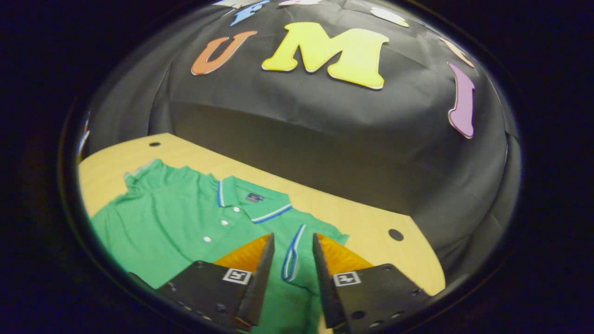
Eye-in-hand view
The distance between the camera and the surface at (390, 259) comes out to twenty-one centimetres.
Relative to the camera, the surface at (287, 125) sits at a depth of thirty-seven centimetres.
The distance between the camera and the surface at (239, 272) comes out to seven centimetres.
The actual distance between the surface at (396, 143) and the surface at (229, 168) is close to forty-seven centimetres.
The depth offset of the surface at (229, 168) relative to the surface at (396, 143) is nine centimetres.
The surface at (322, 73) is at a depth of thirty-one centimetres.
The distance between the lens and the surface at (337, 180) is forty-one centimetres.
